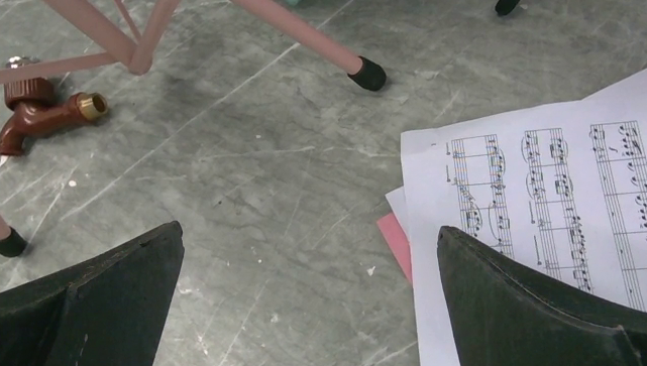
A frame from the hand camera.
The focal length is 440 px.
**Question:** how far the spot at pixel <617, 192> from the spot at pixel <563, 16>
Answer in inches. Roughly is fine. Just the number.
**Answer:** 5

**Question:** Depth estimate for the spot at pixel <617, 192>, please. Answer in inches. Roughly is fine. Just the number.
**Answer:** 11

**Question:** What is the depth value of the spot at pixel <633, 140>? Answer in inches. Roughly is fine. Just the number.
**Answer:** 11

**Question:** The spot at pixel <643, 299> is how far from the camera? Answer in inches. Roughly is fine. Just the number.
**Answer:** 10

